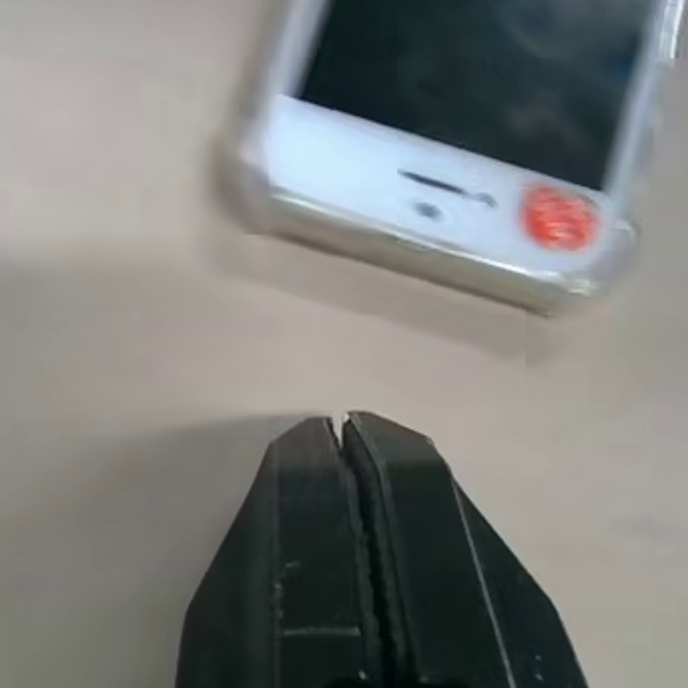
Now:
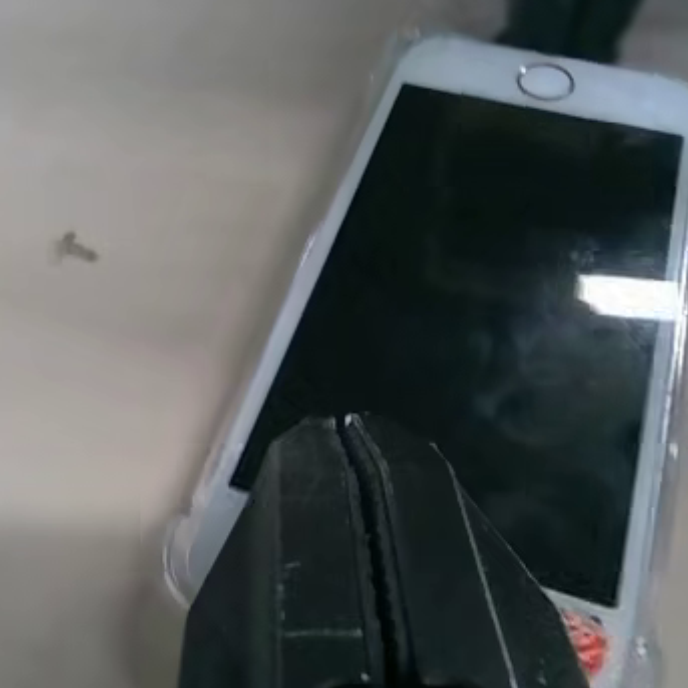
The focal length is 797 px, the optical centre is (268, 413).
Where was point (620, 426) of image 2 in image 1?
[625, 45]
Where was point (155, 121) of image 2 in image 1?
out of view
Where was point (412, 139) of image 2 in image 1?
out of view
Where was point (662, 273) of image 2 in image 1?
out of view
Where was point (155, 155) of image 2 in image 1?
out of view
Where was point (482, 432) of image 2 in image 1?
[501, 53]
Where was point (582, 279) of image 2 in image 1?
out of view
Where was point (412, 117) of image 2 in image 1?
out of view
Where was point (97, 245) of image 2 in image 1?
out of view
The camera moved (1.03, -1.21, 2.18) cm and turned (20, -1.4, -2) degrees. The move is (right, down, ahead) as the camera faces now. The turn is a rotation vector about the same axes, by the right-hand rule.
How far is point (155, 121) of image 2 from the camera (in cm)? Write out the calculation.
Same point in image 1: out of view, so can't triangulate
Depth by eye ~ 14.7 cm
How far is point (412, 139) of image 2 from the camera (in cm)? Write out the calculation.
Same point in image 1: out of view, so can't triangulate
Depth by eye ~ 13.9 cm
